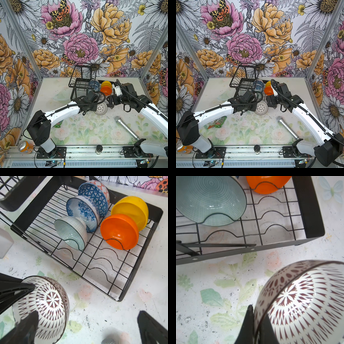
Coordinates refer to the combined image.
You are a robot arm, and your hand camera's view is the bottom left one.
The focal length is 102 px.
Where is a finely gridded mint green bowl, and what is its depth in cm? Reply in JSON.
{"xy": [70, 233], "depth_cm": 34.8}
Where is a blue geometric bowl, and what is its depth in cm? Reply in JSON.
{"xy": [95, 195], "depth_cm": 29.0}
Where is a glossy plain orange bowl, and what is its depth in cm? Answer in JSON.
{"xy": [118, 230], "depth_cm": 31.1}
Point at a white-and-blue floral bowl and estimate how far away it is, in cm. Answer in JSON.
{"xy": [82, 209], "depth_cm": 35.7}
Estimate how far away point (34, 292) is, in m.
0.213
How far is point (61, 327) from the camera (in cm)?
17.7
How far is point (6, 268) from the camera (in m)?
0.375
